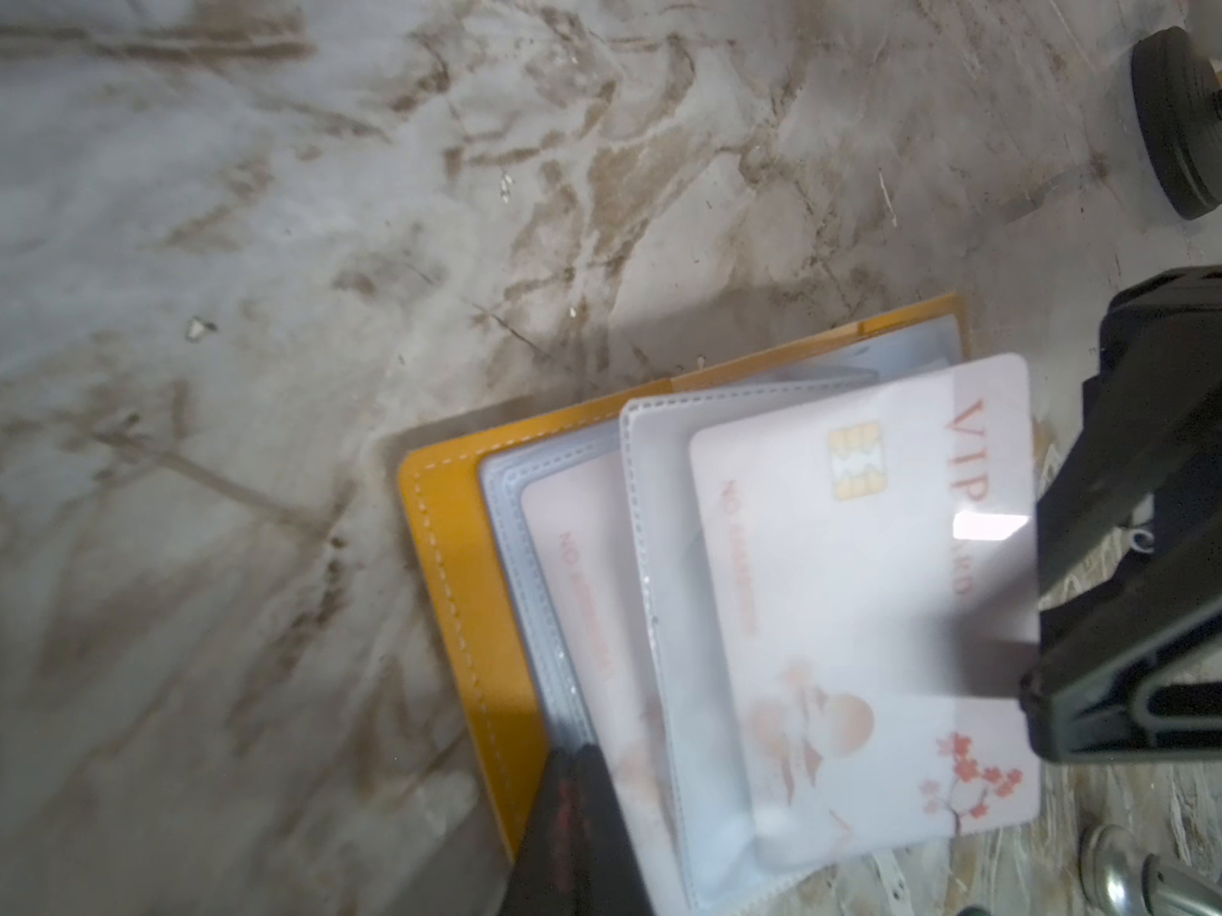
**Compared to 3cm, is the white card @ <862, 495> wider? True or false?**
True

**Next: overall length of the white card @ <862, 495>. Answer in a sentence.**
My estimate is 7.8cm.

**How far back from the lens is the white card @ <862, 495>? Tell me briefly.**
About 8.5cm from the camera.

